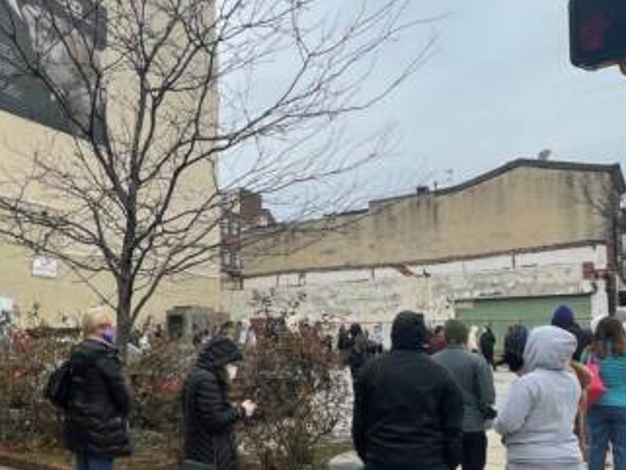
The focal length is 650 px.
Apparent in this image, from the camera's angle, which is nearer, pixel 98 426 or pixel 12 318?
pixel 98 426

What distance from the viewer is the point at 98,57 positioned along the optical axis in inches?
367

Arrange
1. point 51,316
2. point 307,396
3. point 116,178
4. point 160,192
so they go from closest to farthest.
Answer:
point 307,396 < point 116,178 < point 160,192 < point 51,316

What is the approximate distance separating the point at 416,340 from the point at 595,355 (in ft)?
10.8

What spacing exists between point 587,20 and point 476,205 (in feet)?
98.7

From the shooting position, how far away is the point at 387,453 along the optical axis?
3699 mm

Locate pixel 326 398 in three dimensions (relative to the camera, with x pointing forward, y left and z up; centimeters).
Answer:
(602, -9, -154)

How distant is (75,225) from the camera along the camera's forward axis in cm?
717

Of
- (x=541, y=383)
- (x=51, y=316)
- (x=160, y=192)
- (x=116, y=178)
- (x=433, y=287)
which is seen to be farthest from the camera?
(x=433, y=287)

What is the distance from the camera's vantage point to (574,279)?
28693 millimetres

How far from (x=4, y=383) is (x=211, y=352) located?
4.43m

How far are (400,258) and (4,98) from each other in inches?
801

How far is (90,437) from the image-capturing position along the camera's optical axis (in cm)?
427

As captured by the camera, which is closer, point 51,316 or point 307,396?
point 307,396

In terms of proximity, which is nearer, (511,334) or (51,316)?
(511,334)

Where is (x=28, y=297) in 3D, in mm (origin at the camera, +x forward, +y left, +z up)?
(23205, 10854, -2368)

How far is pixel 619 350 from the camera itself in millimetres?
6415

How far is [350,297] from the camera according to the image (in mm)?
33476

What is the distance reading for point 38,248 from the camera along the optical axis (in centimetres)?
715

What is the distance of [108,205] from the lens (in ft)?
27.8

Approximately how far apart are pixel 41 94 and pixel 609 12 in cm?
2333

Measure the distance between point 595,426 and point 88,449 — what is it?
4.63 metres

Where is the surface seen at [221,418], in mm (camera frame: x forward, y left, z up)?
(3799, 564, -1112)
